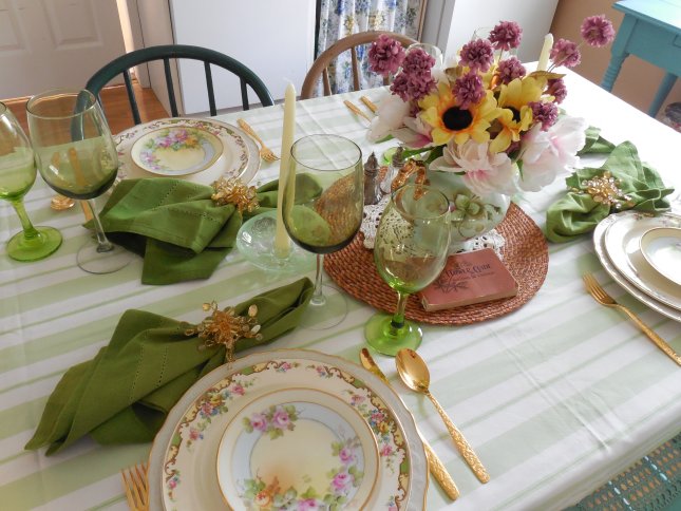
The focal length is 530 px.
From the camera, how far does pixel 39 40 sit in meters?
2.54

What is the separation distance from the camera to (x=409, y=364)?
2.22ft

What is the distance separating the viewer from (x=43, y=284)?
29.7 inches

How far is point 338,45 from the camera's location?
1.36m

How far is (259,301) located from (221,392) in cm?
14

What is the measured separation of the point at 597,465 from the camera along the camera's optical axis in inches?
23.6

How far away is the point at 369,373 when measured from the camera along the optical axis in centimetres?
63

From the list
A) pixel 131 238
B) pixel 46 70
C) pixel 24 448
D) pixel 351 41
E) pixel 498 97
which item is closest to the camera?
pixel 24 448

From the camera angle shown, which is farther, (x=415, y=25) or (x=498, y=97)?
(x=415, y=25)

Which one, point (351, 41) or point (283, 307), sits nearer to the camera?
point (283, 307)

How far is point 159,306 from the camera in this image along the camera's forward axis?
738 millimetres

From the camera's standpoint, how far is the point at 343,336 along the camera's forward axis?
0.72m

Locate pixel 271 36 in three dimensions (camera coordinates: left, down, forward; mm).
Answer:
(298, -952, 2320)

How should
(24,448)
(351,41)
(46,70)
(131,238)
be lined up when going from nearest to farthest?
1. (24,448)
2. (131,238)
3. (351,41)
4. (46,70)

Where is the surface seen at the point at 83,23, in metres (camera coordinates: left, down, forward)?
(1.24, -1.12, 2.58)

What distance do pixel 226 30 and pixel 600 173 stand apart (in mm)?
1723

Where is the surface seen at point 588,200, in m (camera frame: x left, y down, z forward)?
(-0.44, -0.10, 0.94)

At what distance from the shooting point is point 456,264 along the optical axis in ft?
2.62

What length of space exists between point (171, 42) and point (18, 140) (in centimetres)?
164

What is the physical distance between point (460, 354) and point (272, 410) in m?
0.27

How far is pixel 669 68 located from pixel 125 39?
101 inches

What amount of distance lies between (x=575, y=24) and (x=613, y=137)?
6.09ft
